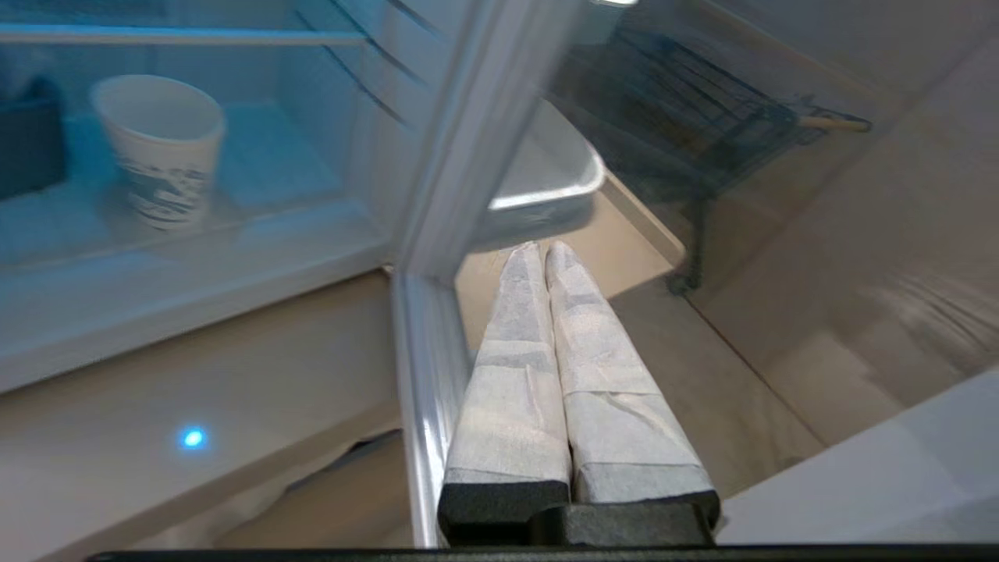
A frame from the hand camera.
- Can I get the width of the cup at [160, 147]?
A. 0.052 m
B. 0.080 m
C. 0.121 m
- B
- From where this photo was taken, how far away is the dark container at [30, 147]?
A. 0.376 m
B. 0.655 m
- A
